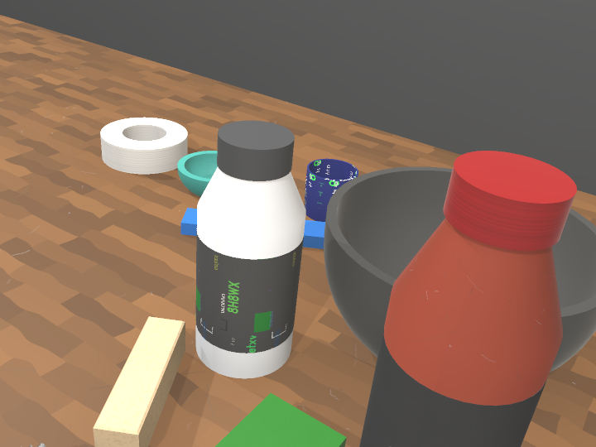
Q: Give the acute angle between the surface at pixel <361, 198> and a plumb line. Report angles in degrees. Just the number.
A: 3
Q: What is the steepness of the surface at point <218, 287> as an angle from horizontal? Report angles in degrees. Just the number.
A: 90
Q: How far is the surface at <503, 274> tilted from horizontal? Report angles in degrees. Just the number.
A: 68
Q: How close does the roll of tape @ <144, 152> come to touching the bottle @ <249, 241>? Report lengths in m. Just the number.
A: 0.17
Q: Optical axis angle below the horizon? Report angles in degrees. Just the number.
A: 30
